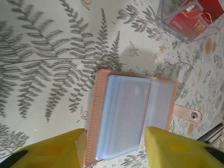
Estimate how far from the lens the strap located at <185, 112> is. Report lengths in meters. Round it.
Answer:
About 0.22 m.
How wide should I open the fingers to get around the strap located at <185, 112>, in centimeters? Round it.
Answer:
Maybe 2 cm.
